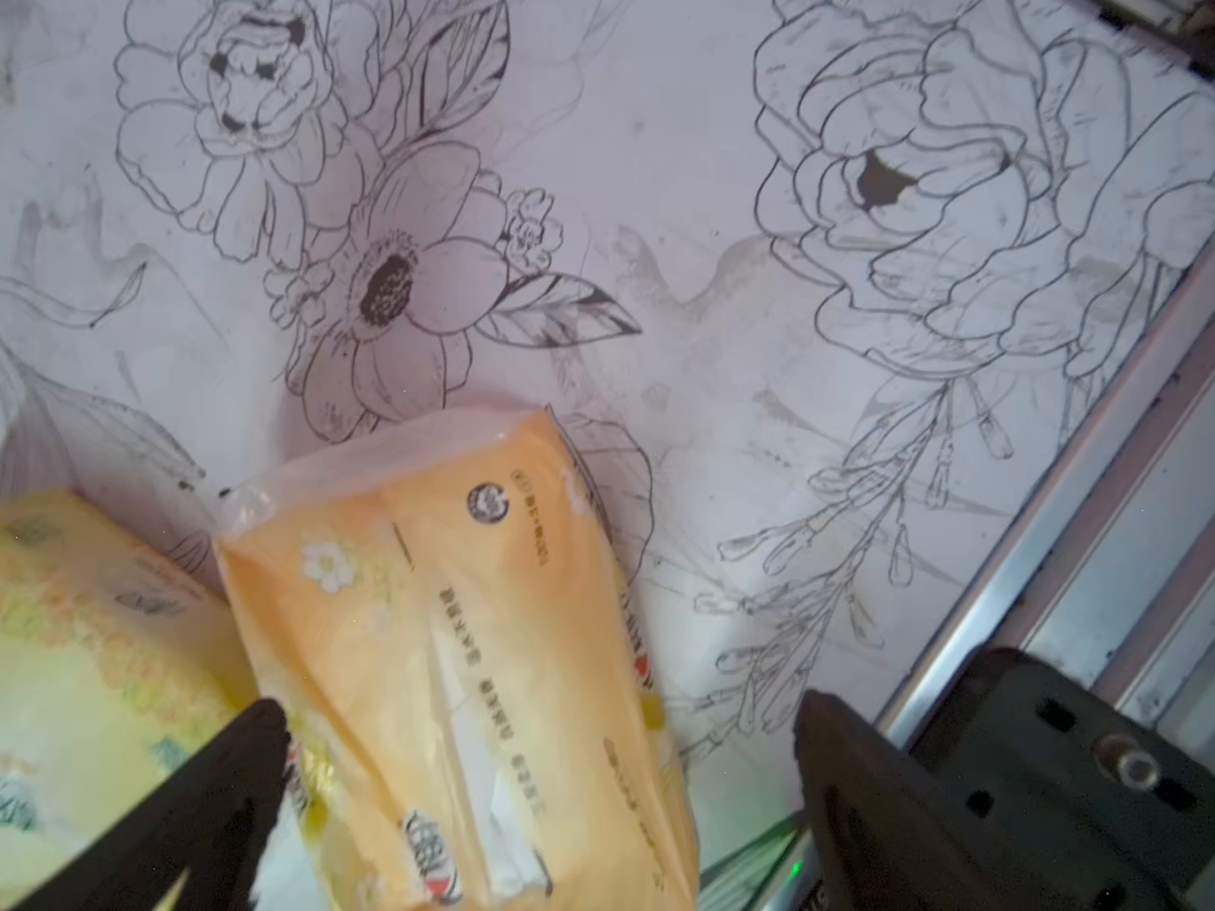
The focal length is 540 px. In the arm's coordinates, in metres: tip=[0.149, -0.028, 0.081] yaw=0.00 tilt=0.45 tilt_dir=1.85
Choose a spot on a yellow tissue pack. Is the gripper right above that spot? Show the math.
Yellow tissue pack: at (421, 570)
Where the gripper would land: (569, 627)
Gap right in the picture ≈ -0.039 m
Gap up in the picture ≈ 0.013 m
Picture right, in the arm's axes = (cos(yaw), sin(yaw)) = (cos(0.00), sin(0.00)) = (1.000, 0.000)
Picture up, in the arm's axes = (-sin(yaw), cos(yaw)) = (0.000, 1.000)
Move = gap right * picture right + gap up * picture up = -0.039 * (1.000, 0.000) + 0.013 * (0.000, 1.000) = (-0.039, 0.013) m
Target = tip + move = (0.149, -0.028) + (-0.039, 0.013) = (0.110, -0.015) m
Length of the move = sqrt((-0.039)^2 + 0.013^2) = 0.041 m
Lined up (within 0.02 m)? 0.041 >= 0.02, so no
